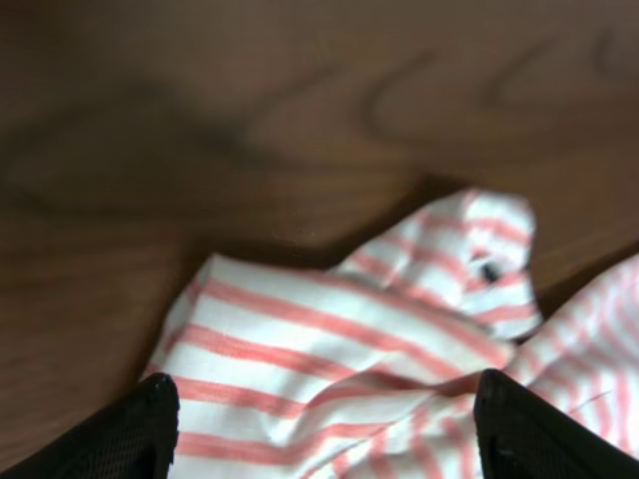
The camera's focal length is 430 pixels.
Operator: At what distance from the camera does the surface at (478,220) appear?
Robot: 0.252 m.
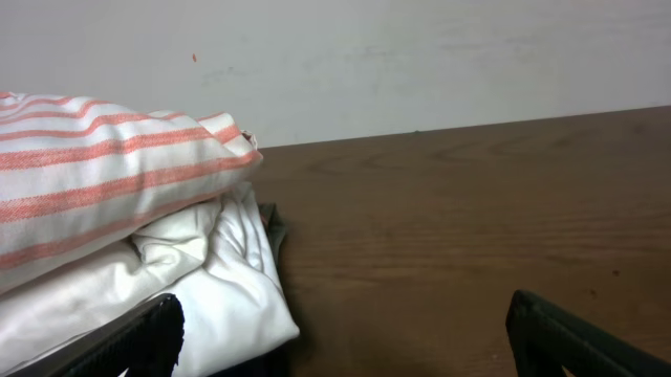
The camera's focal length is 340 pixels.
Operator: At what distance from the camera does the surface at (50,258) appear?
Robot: 0.157 m.
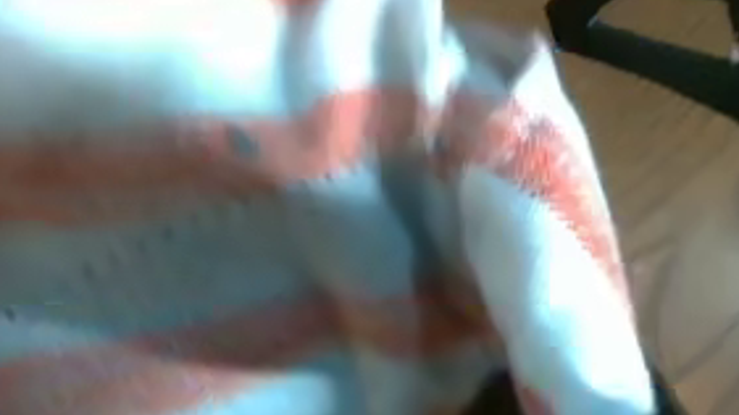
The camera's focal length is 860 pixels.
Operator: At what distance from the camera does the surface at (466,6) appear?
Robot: 0.293 m.
